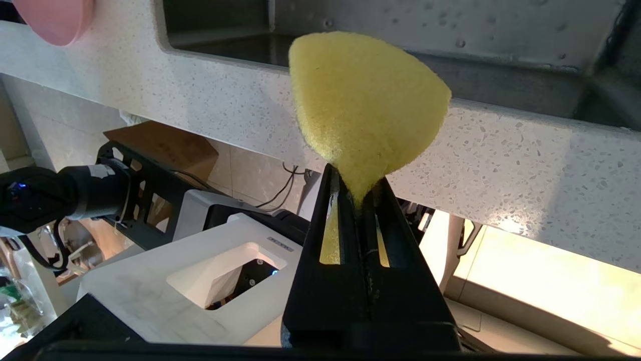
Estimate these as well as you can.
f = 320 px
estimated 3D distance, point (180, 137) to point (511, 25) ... 149.9cm
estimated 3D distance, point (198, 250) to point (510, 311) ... 126.5cm
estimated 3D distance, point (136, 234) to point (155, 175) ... 11.7cm
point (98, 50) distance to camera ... 46.0cm
